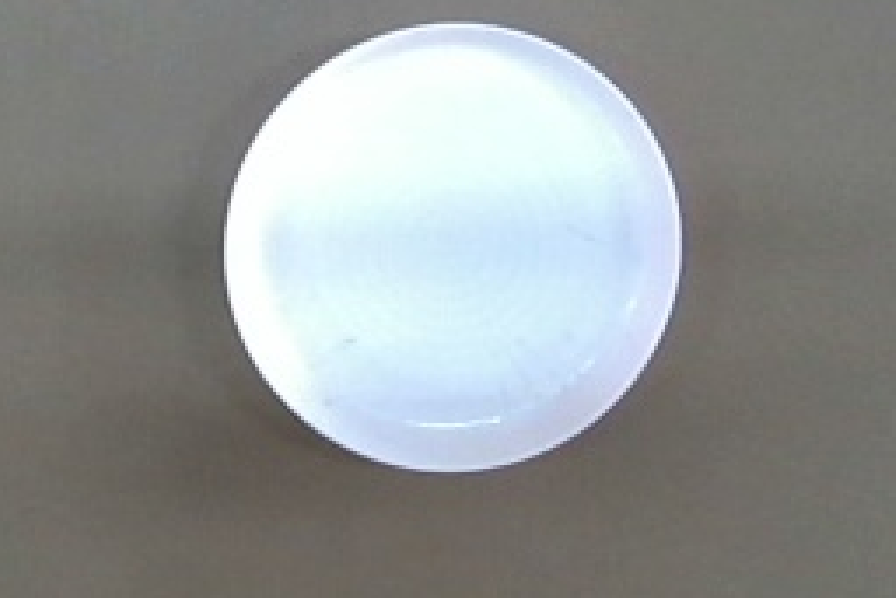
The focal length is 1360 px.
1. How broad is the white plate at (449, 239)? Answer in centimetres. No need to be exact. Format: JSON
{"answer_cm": 19}
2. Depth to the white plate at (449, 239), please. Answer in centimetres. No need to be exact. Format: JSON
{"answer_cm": 56}
